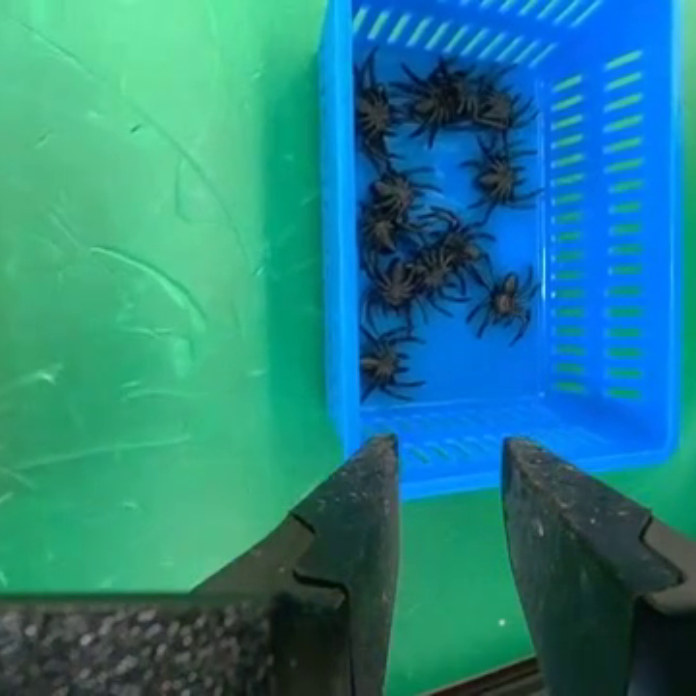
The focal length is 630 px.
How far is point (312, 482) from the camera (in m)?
0.216
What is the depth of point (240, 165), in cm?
20.0
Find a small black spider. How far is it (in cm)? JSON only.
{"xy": [499, 174], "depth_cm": 23.0}
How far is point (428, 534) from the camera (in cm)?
23.6
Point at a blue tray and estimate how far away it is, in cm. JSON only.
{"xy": [573, 387], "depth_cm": 23.3}
